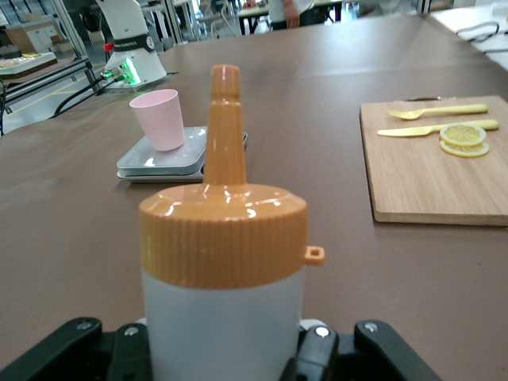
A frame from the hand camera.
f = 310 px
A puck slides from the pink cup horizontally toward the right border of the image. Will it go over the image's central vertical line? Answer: yes
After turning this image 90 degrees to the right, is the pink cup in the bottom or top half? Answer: top
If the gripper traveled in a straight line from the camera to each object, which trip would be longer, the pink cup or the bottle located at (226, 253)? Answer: the pink cup
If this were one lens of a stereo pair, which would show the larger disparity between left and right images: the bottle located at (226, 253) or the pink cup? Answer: the bottle
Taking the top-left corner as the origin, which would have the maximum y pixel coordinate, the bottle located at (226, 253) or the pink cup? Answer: the bottle
